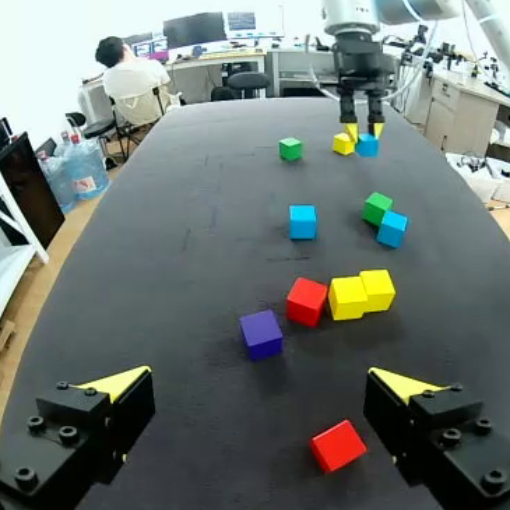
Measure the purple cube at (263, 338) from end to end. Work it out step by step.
Real span ≈ 3.9 cm
Opposite edges: (256, 314), (268, 355)
Span in pixels = √((268 - 256)² + (355 - 314)²) = 43 px
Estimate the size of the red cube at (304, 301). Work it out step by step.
Real span ≈ 4.1 cm
Opposite edges: (298, 322), (312, 281)
Span in pixels = √((312 - 298)² + (322 - 281)²) = 43 px
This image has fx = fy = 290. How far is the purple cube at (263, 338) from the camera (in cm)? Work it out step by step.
Depth = focal length × real span / span in pixels = 290 × 3.9 / 43 = 26.3 cm
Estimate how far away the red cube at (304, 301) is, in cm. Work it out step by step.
Depth = focal length × real span / span in pixels = 290 × 4.1 / 43 = 27.7 cm
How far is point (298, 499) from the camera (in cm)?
17.1
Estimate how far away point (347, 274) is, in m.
0.321
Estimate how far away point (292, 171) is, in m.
0.477
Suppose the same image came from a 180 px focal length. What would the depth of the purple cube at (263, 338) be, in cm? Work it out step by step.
Depth = focal length × real span / span in pixels = 180 × 3.9 / 43 = 16.3 cm
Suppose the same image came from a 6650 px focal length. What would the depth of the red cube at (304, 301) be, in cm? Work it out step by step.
Depth = focal length × real span / span in pixels = 6650 × 4.1 / 43 = 634.1 cm
